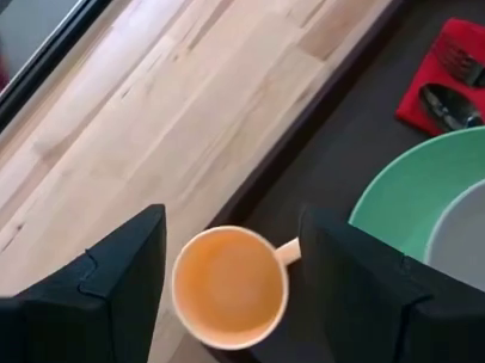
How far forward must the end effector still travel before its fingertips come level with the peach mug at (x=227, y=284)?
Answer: It's 15.3 centimeters.
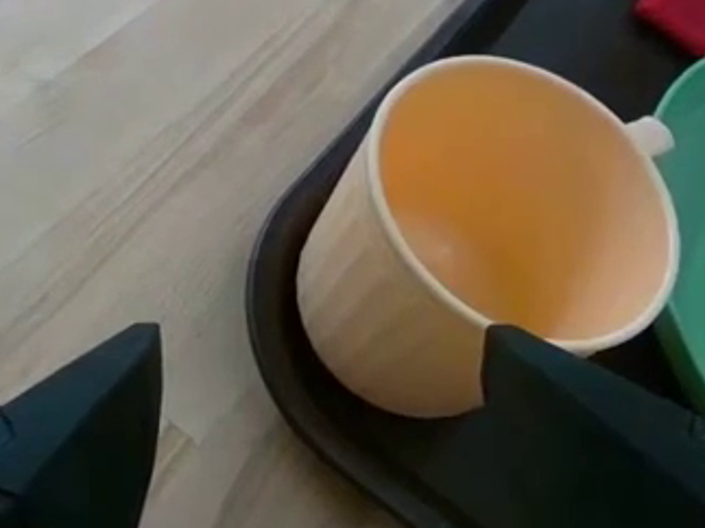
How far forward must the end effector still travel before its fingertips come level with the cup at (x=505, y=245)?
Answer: It's 12.5 centimeters.
